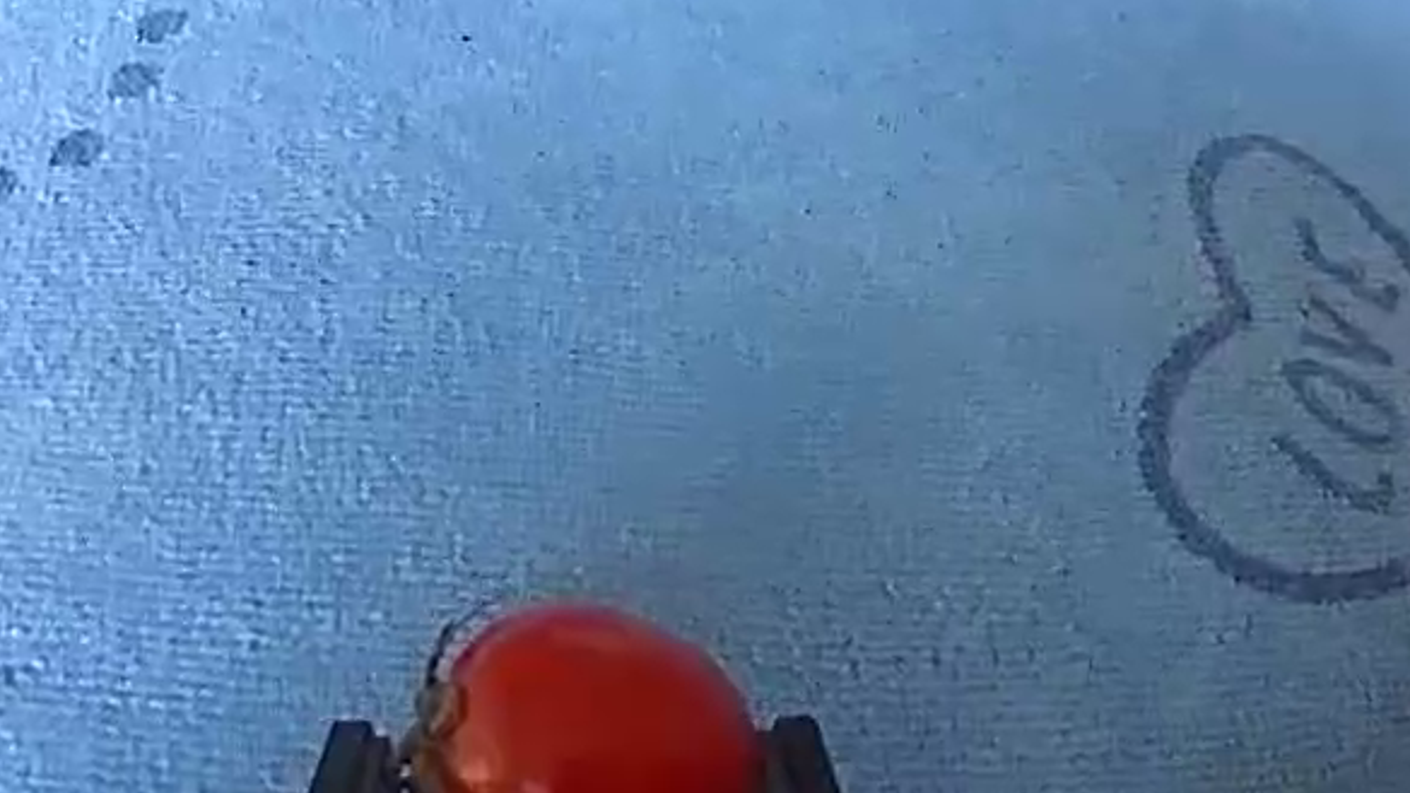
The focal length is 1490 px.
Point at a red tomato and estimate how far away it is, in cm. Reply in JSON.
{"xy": [582, 755], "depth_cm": 10.8}
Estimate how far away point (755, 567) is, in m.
0.16
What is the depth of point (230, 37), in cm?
20.9
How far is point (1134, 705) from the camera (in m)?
0.15
